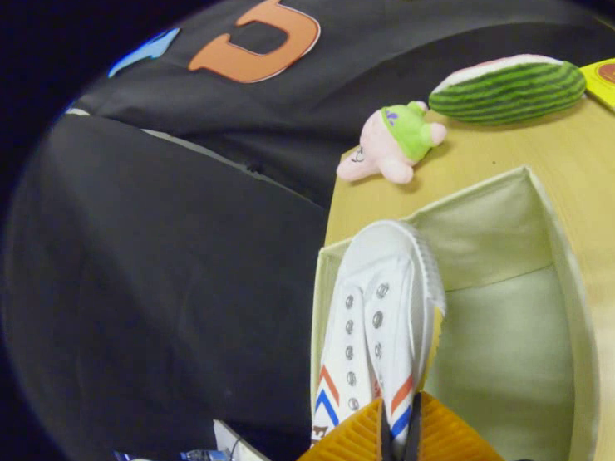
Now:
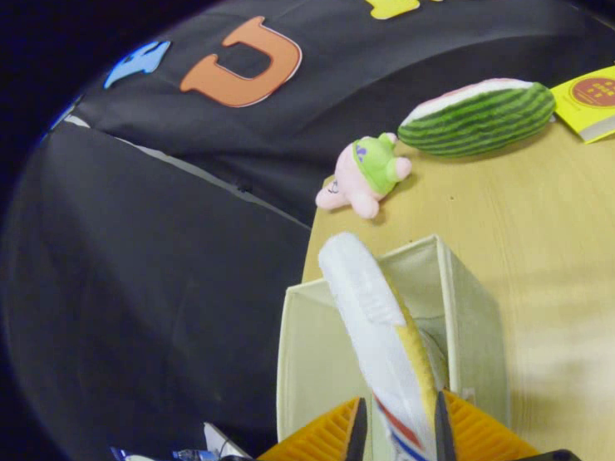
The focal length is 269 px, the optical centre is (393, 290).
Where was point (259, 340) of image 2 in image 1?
[272, 329]
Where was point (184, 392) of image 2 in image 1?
[190, 388]
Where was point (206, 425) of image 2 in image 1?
[216, 423]
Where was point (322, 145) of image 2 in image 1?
[339, 120]
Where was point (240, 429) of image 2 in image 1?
[251, 425]
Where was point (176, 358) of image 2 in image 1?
[181, 351]
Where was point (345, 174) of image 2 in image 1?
[373, 139]
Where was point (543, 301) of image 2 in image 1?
[609, 267]
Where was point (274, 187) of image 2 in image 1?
[287, 165]
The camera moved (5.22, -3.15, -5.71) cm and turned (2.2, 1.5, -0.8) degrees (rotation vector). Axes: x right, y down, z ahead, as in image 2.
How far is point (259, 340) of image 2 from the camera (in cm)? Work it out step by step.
Same point in image 1: (272, 329)
Lens distortion: too large to triangulate
Depth by eye ≈ 89.3 cm
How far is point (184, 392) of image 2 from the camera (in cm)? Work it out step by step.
Same point in image 1: (190, 388)
Lens distortion: too large to triangulate
Depth by eye ≈ 67.6 cm
